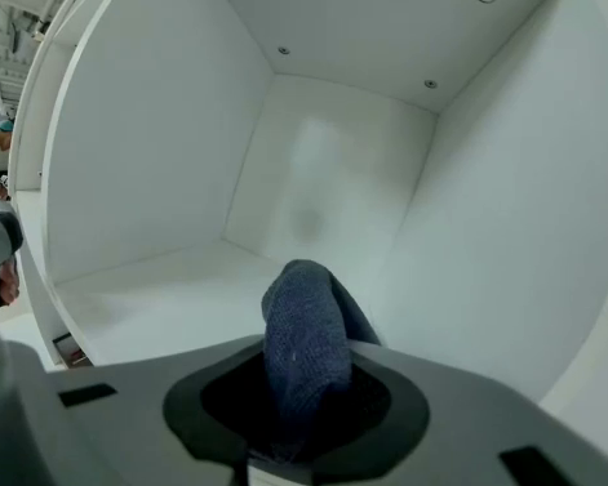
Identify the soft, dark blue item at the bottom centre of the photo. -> It appears to be a piece of dark blue fabric, such as a folded cloth.
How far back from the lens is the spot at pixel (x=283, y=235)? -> 29.2 centimeters.
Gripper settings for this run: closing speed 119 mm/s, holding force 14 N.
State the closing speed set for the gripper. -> The gripper's closing speed is set to 119 mm/s.
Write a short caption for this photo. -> Gripper holding blue fabric before an empty white cubby
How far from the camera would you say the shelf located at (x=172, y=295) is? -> 15.9 centimeters.
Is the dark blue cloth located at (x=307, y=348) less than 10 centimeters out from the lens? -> Yes.
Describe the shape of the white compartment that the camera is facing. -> It is a box-shaped compartment with an open front and flat sides, though the lens makes its edges look curved.
